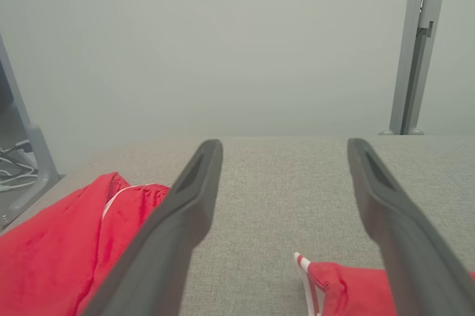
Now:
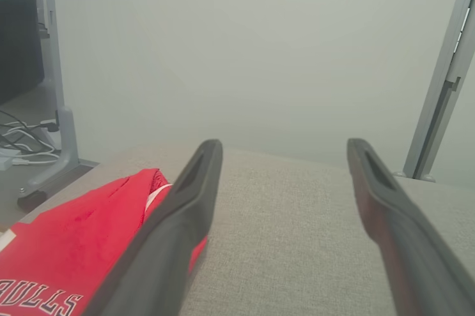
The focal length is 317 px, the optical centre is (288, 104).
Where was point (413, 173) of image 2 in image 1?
[400, 129]
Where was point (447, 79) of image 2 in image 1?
[420, 26]
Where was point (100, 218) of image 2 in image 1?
[53, 238]
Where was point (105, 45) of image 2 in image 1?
[57, 52]
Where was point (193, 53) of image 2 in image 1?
[151, 45]
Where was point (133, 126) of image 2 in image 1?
[106, 132]
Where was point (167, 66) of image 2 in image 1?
[127, 62]
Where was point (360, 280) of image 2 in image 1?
[346, 253]
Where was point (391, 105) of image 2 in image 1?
[367, 64]
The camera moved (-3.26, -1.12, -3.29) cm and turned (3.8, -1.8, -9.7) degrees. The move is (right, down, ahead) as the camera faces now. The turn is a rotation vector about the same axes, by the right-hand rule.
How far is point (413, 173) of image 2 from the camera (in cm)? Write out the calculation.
Match in image 1: (400, 129)
Lens distortion: small
Corrected for the turn = (400, 129) rotated by (-3.8, 1.8, 9.7) degrees = (405, 170)
Shift in x = 405 - 413 = -8 px, too small to triangulate
Depth by eye ≈ 78.1 cm
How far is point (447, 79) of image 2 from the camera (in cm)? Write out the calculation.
Match in image 1: (420, 26)
Lens distortion: small
Corrected for the turn = (420, 26) rotated by (-3.8, 1.8, 9.7) degrees = (440, 71)
Shift in y = 71 - 79 = -8 px, too small to triangulate
Depth by eye ≈ 70.9 cm
